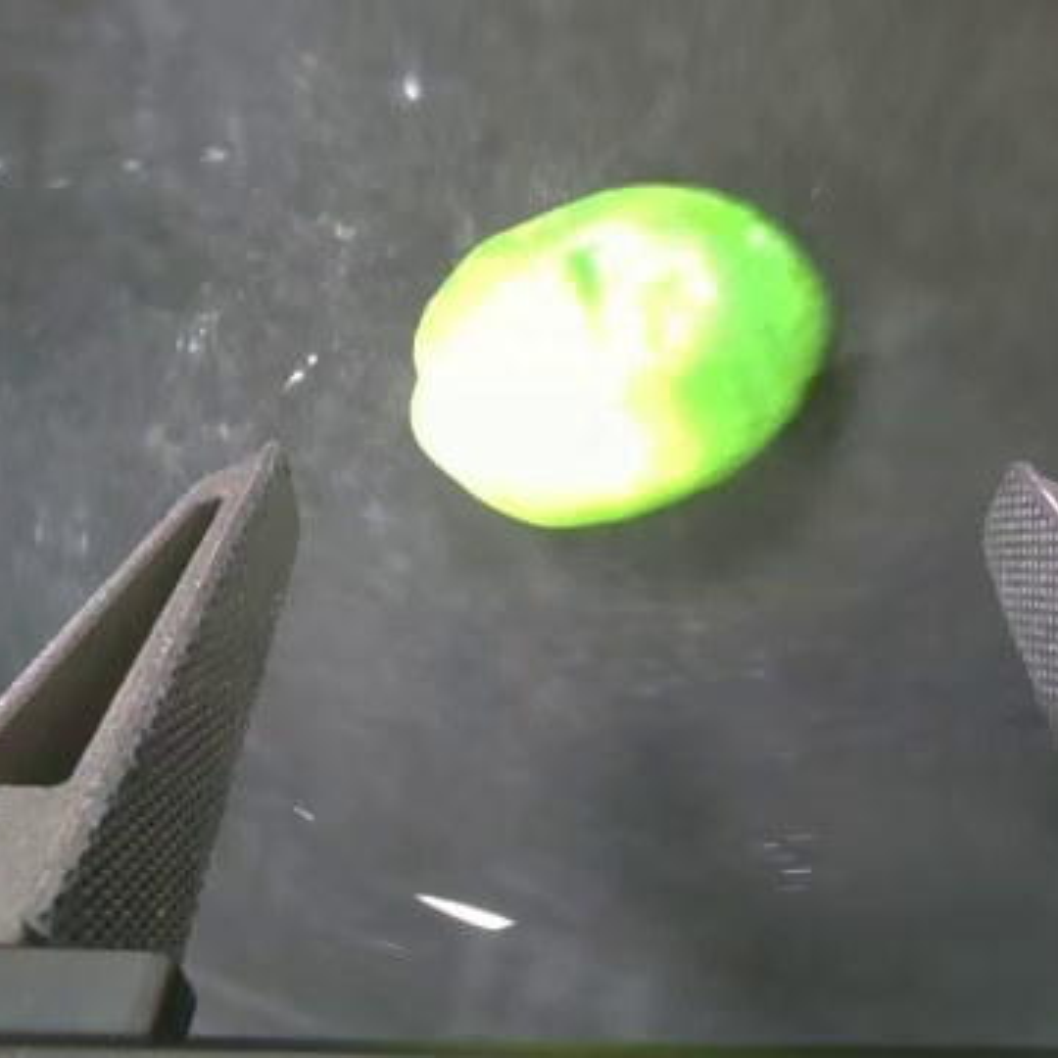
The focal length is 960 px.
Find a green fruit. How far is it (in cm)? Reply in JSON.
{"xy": [624, 327], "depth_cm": 16.9}
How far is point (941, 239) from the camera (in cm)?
21.1
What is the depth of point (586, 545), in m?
0.23
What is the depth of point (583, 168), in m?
0.22
